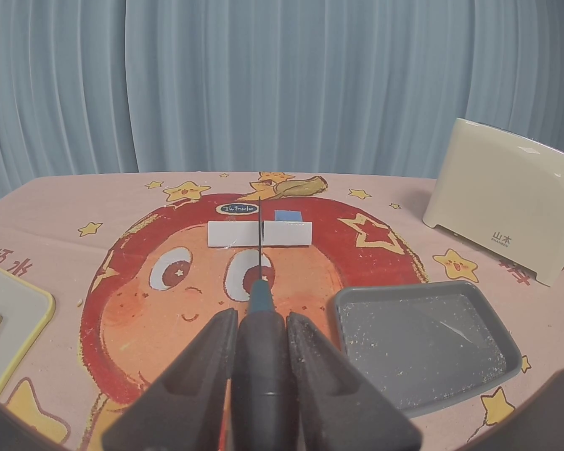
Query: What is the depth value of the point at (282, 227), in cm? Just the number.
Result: 24.4
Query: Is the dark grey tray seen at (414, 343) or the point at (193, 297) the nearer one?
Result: dark grey tray seen at (414, 343)
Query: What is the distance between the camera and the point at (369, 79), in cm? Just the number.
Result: 74.0
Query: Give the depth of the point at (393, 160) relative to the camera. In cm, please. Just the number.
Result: 95.6
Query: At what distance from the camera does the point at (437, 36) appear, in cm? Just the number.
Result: 62.4
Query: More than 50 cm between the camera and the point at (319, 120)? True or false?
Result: True
